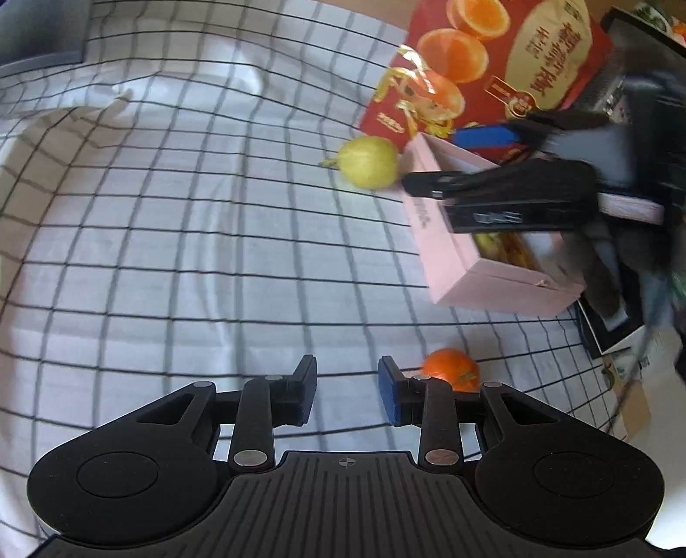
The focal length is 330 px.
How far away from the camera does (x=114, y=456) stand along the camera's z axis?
0.05 meters

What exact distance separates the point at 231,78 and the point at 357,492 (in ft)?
1.36

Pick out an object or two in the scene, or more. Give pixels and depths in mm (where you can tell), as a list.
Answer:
- tangerine (451,375)
- pink box (449,258): 271 mm
- red snack bag (488,71): 319 mm
- white checked cloth (170,214): 241 mm
- dark appliance (631,52)
- yellow-green pear (369,161): 314 mm

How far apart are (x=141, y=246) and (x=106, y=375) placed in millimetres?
104

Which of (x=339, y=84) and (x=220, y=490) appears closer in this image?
(x=220, y=490)

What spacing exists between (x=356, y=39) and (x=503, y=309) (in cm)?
40.1

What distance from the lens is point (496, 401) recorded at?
7.6cm

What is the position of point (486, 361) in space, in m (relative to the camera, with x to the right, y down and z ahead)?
(0.131, 0.075, 0.269)

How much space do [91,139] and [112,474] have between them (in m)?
0.35

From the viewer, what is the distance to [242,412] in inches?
2.98

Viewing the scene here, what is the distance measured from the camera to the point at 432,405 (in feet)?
0.27

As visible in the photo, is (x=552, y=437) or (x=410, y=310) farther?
(x=410, y=310)

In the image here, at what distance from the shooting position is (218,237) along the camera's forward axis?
245mm

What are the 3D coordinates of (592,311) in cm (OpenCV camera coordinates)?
(33.3, 4.3, 33.9)

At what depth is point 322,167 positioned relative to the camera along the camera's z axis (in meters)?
0.35

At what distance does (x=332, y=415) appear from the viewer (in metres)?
0.20

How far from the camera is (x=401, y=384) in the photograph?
0.10 metres

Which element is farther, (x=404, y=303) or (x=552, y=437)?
(x=404, y=303)
